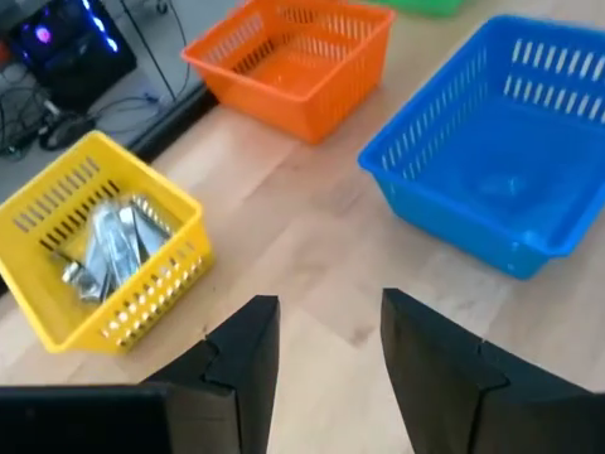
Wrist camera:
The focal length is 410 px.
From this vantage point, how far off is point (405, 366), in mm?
88 millimetres.
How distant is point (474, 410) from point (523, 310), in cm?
18.0 centimetres.
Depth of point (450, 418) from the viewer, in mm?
69 millimetres.
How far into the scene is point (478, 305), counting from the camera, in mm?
224 millimetres.
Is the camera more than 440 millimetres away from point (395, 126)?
No.
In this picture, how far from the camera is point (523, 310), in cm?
21.7 centimetres.
